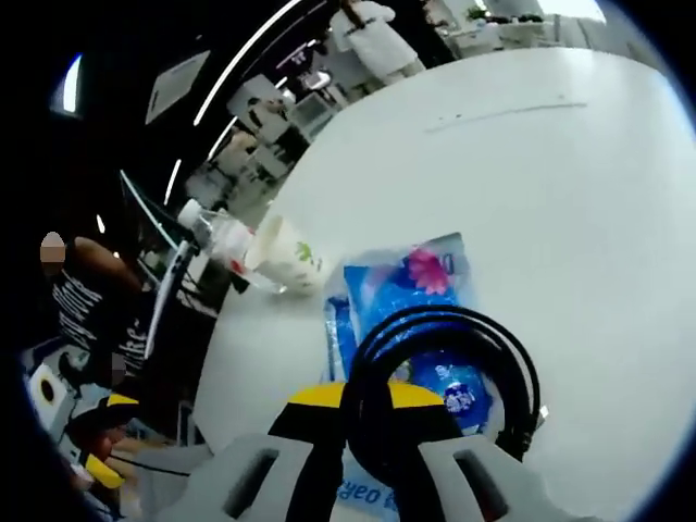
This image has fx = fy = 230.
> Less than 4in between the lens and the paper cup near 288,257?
No.
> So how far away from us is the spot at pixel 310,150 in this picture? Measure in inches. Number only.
27.9
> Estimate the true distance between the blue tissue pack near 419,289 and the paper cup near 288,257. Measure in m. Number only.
0.135
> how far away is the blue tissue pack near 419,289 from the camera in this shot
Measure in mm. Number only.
164
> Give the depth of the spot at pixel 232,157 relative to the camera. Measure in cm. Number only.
379.0
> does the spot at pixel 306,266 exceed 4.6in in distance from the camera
Yes.
